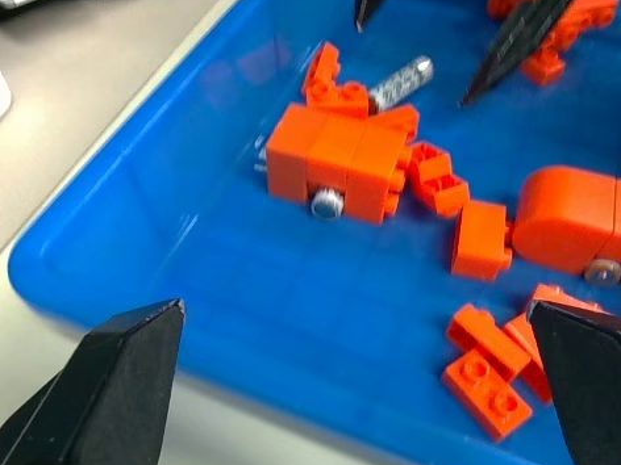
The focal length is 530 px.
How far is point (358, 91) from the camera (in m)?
0.246
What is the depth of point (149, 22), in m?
0.315
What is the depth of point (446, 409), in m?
0.184
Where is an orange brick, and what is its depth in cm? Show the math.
Position in the image: (497, 409)
Edge pixels: (456, 363), (516, 428)
Span in the image = sqrt((516 - 456)**2 + (428 - 363)**2) = 88 px
Real span ~ 2.9 cm
Distance from the camera = focal length * real span / span in the image = 530 * 2.9 / 88 = 17.5 cm
